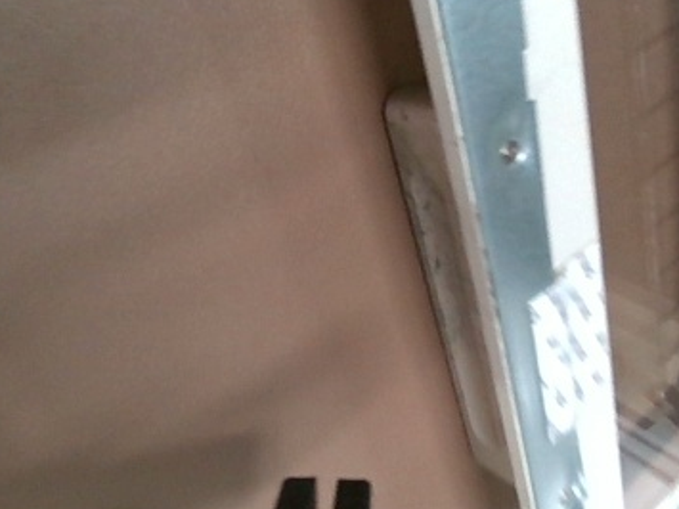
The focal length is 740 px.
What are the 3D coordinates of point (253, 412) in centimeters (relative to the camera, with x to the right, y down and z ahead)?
(-2.1, 3.8, 18.0)

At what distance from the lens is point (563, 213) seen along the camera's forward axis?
17.8 cm

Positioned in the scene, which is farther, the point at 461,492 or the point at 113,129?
the point at 461,492

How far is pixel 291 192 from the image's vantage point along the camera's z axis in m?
0.169

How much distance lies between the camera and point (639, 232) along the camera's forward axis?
0.268 meters

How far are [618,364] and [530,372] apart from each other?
114 mm

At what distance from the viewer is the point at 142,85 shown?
14.2 centimetres

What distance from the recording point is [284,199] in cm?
16.9

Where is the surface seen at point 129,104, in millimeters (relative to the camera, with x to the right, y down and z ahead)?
(-39, -28, 141)

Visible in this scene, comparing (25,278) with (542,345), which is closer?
(25,278)

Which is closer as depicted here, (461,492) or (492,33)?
(492,33)

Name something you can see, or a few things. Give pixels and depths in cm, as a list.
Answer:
- bar handle [438, 284]: 20.0 cm

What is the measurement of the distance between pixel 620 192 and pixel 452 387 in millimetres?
93

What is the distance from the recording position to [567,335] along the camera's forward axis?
0.195m

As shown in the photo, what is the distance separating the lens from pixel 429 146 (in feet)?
0.568

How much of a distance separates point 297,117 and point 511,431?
0.103m

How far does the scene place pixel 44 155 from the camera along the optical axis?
0.135 m

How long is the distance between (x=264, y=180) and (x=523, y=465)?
0.109 metres
